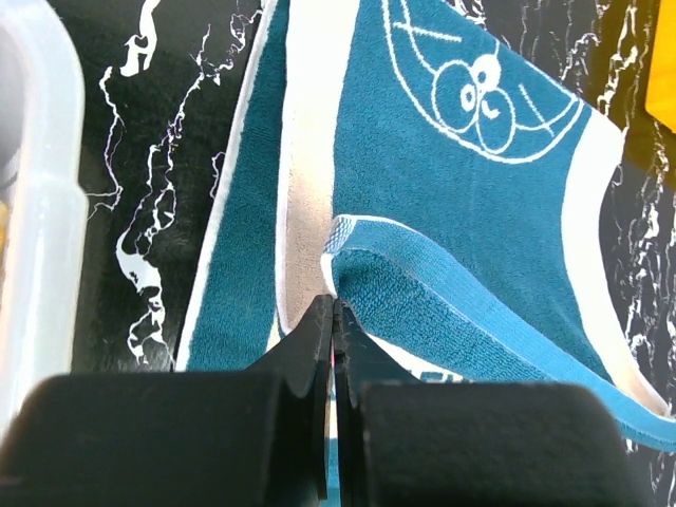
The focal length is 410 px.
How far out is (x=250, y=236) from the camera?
251 mm

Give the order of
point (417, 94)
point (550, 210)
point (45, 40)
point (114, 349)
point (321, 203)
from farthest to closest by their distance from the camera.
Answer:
1. point (550, 210)
2. point (417, 94)
3. point (321, 203)
4. point (114, 349)
5. point (45, 40)

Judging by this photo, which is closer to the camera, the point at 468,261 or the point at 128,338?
the point at 128,338

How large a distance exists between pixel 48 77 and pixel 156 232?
118 mm

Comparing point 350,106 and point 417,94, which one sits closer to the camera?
point 350,106

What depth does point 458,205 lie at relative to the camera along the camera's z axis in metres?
0.321

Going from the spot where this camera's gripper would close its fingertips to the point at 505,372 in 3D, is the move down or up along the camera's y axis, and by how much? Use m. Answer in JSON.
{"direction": "down", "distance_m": 0.038}

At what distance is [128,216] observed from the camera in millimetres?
219

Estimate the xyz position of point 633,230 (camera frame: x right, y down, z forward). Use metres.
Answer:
(0.334, -0.030, 0.464)

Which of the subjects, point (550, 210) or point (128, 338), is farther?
point (550, 210)

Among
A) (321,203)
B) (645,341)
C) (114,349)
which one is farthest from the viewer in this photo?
(645,341)

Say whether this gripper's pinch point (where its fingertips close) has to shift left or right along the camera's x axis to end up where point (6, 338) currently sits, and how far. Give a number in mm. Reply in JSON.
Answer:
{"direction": "left", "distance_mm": 90}

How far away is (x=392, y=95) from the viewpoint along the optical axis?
291 millimetres

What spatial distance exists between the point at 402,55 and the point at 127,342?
260 millimetres

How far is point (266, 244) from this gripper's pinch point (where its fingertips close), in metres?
0.118

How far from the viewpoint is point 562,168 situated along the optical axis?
382 mm

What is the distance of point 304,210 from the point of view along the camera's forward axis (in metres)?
0.255

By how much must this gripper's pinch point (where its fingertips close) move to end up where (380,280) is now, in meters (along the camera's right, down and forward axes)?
(0.018, -0.010, 0.015)

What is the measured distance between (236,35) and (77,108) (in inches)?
6.01

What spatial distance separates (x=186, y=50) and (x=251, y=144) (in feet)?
0.202

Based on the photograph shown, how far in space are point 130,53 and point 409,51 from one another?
0.185 meters

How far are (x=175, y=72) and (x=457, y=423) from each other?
0.819 feet

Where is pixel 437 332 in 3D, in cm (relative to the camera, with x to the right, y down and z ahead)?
(4.3, 3.3, 18.2)

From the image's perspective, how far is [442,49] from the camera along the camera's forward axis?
1.021ft

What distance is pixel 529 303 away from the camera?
351 millimetres

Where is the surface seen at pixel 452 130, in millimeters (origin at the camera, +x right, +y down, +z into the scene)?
(87, -98, 318)

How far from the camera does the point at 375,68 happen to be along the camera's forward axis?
28.4 cm
